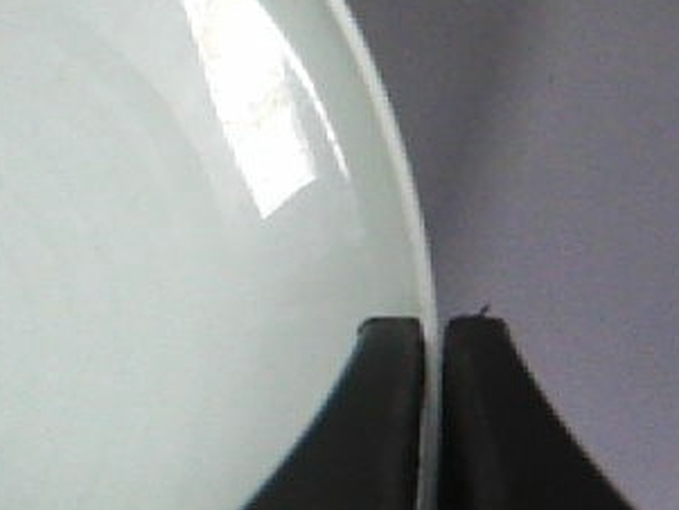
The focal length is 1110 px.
From the camera, how far is point (201, 357)? -> 0.165 metres.
Relative to the camera, is point (603, 414) nearer than point (323, 80)? (yes/no) -> No.
Which of point (310, 118) or point (607, 400) is the shorter distance from the camera? -> Point (310, 118).
Point (3, 337) vs point (569, 400): is the first one nearer the camera? (yes/no) -> Yes.
How far apart, point to point, are point (607, 400) and point (310, 118)? -> 1.022 metres.
Distance of point (323, 80) relative to point (603, 414)? -> 0.989 metres.
